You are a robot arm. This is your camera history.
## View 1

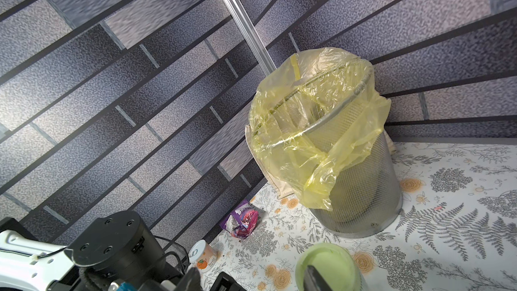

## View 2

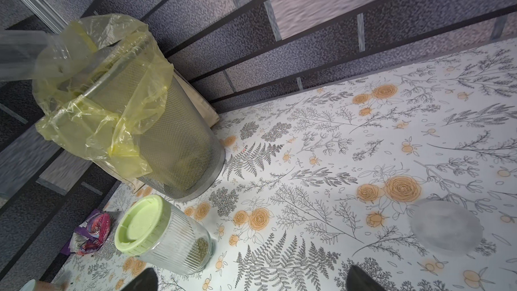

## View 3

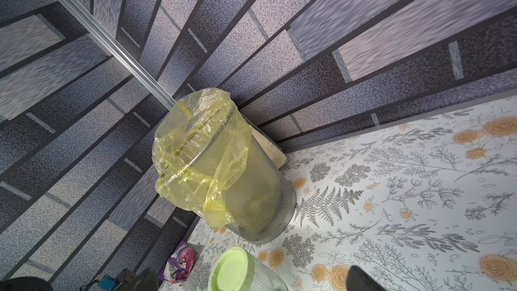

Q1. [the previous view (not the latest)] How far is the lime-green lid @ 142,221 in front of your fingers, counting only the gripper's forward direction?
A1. approximately 0.148 metres

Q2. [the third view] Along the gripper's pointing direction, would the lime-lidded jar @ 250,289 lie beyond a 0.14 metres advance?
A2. no

